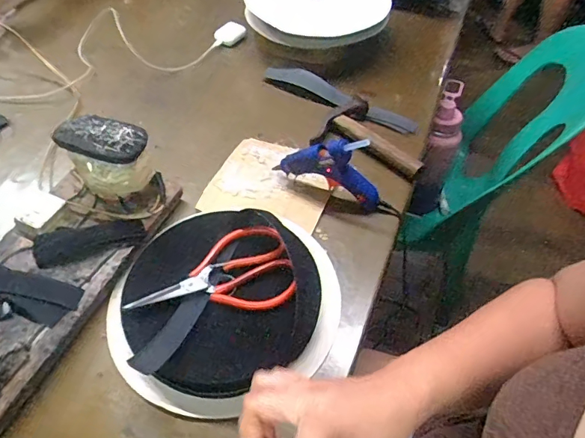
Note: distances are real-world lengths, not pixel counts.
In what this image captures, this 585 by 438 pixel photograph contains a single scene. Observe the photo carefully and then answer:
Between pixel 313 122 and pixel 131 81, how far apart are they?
1.103ft

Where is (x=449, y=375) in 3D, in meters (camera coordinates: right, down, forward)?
(0.116, 0.115, 0.327)

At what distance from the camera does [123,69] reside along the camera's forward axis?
791 mm

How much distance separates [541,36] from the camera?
2.29m

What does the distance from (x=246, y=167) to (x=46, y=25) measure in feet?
2.00

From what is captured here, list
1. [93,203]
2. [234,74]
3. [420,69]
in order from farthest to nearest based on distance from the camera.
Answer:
[420,69], [234,74], [93,203]

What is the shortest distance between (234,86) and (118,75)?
21.1 centimetres

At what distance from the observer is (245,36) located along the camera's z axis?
0.84 m

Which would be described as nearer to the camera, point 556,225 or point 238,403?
point 238,403

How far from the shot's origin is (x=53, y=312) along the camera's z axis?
0.46 metres

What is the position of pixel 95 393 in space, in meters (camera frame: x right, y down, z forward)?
(-0.195, 0.173, 0.439)

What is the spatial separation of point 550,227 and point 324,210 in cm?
127.7

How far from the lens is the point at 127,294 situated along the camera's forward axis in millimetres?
486

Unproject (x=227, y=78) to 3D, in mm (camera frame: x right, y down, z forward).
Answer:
(-113, -245, 772)

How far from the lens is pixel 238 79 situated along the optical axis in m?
0.76

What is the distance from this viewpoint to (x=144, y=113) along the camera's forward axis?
69.9 cm

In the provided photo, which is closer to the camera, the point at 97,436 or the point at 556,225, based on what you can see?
the point at 97,436

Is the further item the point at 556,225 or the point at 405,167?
the point at 556,225

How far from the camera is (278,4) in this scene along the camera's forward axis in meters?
0.80

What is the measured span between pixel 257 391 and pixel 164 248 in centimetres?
26.3

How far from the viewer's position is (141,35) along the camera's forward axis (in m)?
1.12

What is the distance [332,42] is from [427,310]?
45.0 cm

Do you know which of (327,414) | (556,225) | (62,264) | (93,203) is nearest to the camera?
(327,414)
